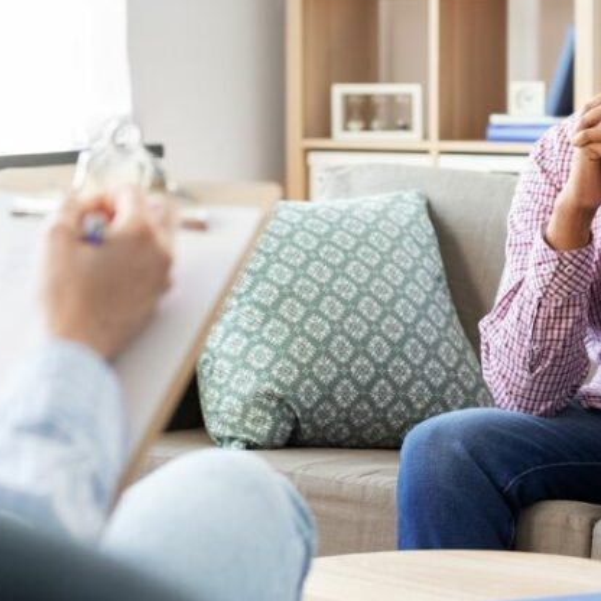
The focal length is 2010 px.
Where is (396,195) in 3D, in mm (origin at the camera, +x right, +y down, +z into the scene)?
(154, -169, 3253)

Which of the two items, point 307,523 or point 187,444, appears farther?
point 187,444

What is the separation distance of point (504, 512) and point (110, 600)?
200 cm

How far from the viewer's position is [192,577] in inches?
43.8

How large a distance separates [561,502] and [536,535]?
0.21 feet

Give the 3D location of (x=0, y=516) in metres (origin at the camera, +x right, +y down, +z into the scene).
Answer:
(-0.10, 0.07, 0.69)

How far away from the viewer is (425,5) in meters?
4.96

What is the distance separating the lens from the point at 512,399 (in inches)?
109

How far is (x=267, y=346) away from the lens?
9.88 ft

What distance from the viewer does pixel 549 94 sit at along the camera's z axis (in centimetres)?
461

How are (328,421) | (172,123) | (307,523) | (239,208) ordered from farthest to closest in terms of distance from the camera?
(172,123), (328,421), (307,523), (239,208)

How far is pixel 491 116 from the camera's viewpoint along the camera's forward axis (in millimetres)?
4694

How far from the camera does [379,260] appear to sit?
3.09 m

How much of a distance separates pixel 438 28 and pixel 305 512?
3431 millimetres

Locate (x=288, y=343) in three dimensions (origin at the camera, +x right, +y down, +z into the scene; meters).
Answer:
(-0.02, 0.06, 3.00)

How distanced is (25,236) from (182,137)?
347 cm

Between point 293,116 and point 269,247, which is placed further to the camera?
point 293,116

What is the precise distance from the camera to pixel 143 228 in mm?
991

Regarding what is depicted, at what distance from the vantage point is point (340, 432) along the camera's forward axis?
3.03m

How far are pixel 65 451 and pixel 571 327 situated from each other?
186 centimetres

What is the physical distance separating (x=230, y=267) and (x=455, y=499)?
64.4 inches

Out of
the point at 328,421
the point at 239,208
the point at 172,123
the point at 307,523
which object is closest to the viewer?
the point at 239,208

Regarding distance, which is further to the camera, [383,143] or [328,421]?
[383,143]
